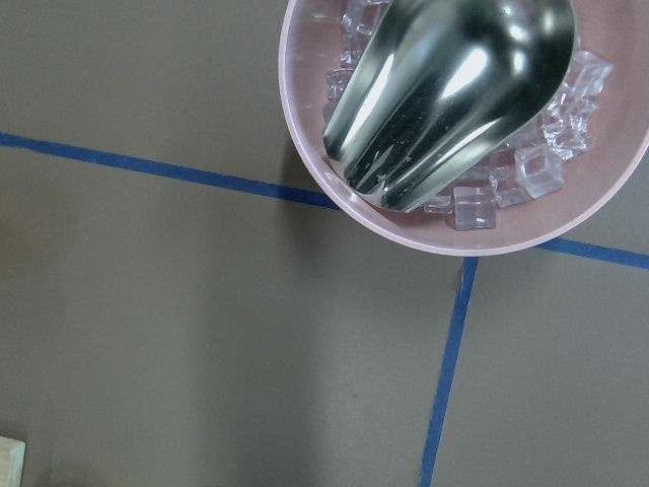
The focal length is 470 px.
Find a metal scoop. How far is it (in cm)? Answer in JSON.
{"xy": [453, 75], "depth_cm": 26.1}
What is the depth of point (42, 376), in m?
0.366
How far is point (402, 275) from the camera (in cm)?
34.5
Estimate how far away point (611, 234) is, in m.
0.335
